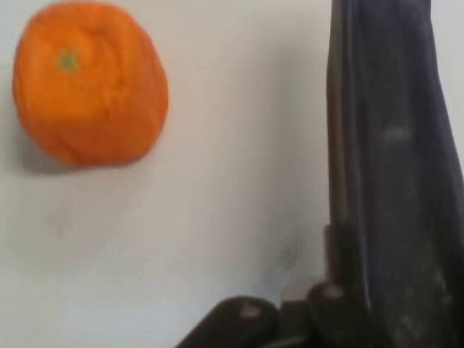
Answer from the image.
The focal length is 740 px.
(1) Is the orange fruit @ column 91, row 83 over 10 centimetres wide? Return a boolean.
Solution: False
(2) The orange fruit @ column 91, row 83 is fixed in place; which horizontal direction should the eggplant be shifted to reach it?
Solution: Left.
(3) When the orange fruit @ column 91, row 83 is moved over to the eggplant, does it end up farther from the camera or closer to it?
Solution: Closer.
